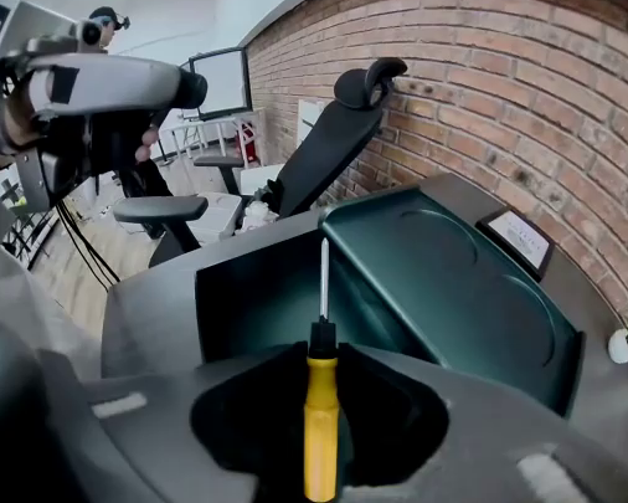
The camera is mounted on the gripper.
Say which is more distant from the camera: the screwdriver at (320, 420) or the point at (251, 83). the point at (251, 83)
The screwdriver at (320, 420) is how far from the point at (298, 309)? about 104 mm
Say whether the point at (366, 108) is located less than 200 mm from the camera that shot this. no
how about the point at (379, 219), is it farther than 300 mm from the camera no
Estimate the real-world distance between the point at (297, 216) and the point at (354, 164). about 678 mm
